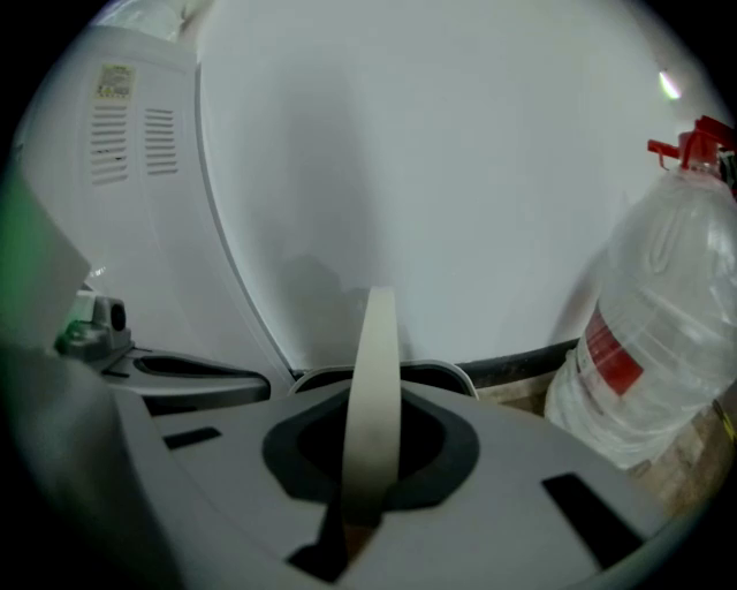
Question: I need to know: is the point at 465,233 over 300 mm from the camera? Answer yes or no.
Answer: no

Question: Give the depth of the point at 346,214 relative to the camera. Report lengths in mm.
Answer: 220 mm, roughly.

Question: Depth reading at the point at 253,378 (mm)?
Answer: That's 99 mm.

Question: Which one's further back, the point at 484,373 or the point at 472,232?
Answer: It's the point at 484,373.

